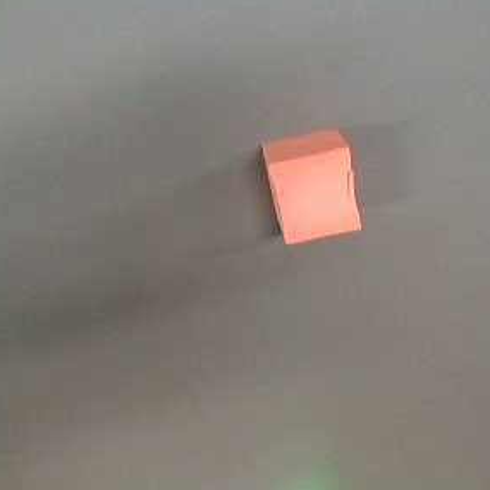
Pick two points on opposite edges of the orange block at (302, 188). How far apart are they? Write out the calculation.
Physical span ≈ 6.1 cm
Endpoints: (271, 195), (354, 177)
Span in pixels = √((354 − 271)² + (195 − 177)²) = 85 px
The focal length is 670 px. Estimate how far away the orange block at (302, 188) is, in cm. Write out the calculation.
Distance from the camera = focal length × physical span ÷ span in pixels = 670 × 6.1 ÷ 85 = 48.1 cm
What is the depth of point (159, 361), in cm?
61.4
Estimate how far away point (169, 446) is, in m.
0.664
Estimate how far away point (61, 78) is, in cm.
48.3
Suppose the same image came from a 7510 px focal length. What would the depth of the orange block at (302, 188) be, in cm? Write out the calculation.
Distance from the camera = focal length × physical span ÷ span in pixels = 7510 × 6.1 ÷ 85 = 539.0 cm
